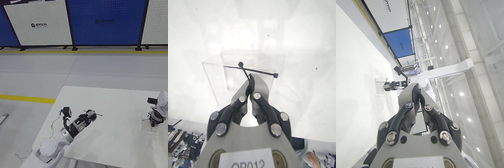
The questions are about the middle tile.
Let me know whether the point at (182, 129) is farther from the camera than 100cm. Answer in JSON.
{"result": true}

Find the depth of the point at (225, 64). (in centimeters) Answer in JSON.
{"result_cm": 13.5}

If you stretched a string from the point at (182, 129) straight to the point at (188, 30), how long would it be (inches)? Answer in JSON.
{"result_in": 164.4}

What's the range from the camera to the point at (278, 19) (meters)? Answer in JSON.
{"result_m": 0.080}

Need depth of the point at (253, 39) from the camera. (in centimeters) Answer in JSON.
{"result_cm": 9.9}

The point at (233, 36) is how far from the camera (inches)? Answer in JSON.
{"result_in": 4.0}

